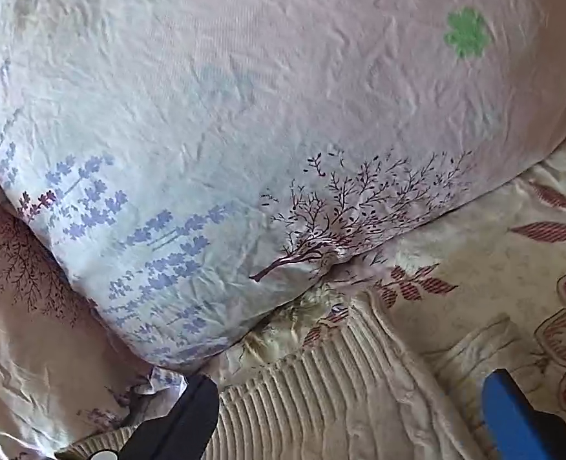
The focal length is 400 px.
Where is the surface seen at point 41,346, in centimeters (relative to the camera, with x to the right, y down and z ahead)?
(-18.9, 8.1, 25.5)

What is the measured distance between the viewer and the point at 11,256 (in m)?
0.253

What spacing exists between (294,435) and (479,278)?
0.124 meters

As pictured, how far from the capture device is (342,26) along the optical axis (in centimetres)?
15.1

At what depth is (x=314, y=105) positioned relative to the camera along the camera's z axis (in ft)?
0.555

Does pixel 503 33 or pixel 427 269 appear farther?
pixel 427 269

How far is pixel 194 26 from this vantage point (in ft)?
0.514

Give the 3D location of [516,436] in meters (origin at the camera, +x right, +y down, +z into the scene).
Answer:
(0.055, 0.050, 0.075)

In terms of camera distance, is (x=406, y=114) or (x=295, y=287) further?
(x=295, y=287)

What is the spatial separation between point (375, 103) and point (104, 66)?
0.432ft

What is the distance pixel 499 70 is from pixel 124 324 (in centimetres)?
28.0

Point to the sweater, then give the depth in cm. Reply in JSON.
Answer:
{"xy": [482, 349], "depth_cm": 13.4}

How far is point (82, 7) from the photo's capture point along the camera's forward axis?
0.538 ft

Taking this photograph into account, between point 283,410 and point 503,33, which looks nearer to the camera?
point 503,33

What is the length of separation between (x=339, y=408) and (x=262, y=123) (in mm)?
134

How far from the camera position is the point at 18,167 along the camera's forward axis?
0.700 feet

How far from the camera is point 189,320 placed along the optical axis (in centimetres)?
25.5

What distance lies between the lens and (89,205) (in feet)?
0.693
